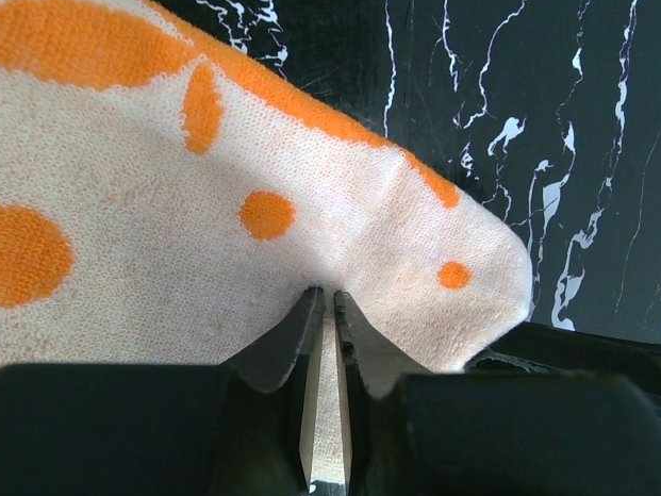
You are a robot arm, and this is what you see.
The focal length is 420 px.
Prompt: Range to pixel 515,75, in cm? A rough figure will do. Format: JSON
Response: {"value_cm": 17}

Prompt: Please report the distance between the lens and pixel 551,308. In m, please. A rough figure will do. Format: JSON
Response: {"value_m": 0.23}

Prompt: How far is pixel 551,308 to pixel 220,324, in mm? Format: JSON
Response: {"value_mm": 188}

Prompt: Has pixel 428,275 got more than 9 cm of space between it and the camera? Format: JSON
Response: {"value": true}

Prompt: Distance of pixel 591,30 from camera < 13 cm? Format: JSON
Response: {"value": false}

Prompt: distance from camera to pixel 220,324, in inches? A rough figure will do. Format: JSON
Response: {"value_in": 5}

